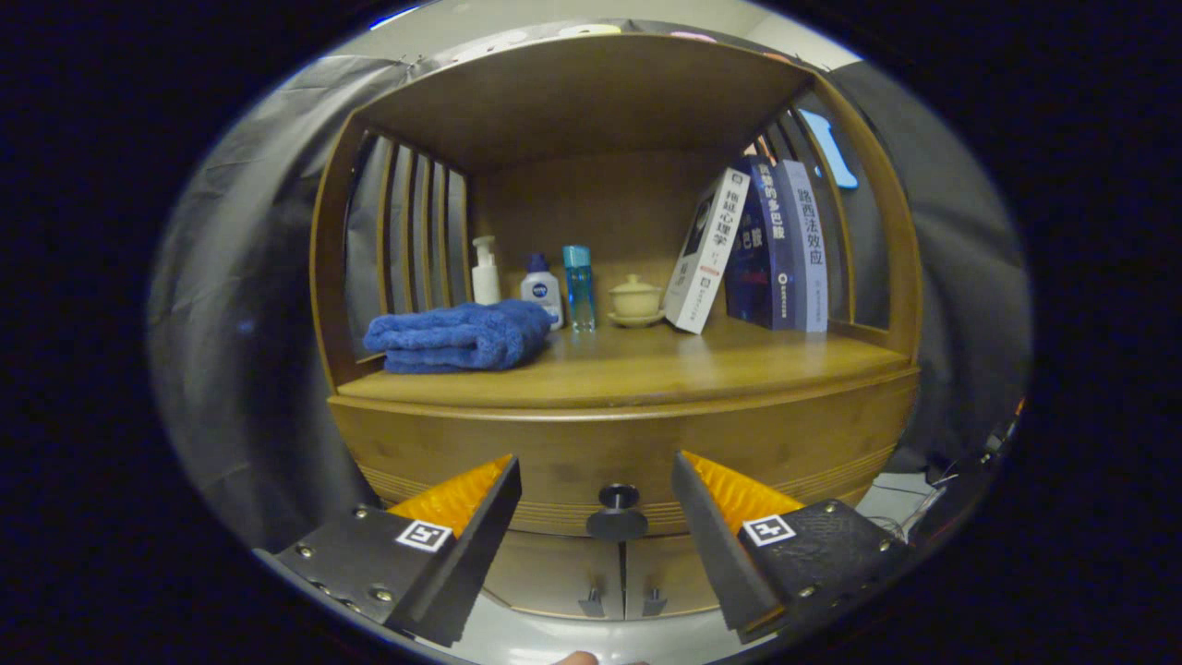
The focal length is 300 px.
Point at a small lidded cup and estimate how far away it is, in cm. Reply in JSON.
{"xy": [635, 300], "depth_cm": 40.8}
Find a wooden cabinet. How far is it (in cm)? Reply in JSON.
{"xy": [628, 443], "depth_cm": 17.4}
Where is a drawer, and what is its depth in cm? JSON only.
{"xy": [554, 453], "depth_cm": 18.1}
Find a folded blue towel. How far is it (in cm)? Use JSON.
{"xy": [462, 337], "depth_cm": 24.3}
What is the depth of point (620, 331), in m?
0.414
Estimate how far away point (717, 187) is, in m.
0.337
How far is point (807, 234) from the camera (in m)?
0.273
